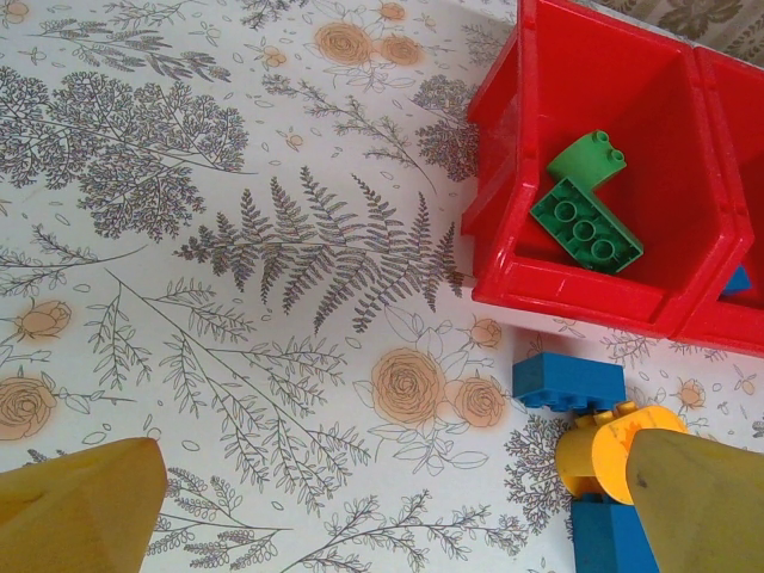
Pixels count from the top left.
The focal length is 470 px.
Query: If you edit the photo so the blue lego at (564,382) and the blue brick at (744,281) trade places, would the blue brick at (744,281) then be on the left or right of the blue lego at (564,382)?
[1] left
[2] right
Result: [1]
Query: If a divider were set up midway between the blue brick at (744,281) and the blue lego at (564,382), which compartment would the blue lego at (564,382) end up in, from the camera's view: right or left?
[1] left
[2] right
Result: [1]
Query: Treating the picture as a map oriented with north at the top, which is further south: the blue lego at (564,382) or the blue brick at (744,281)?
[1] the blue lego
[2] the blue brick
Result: [1]
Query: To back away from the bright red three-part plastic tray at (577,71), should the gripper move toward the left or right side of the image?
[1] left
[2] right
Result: [1]
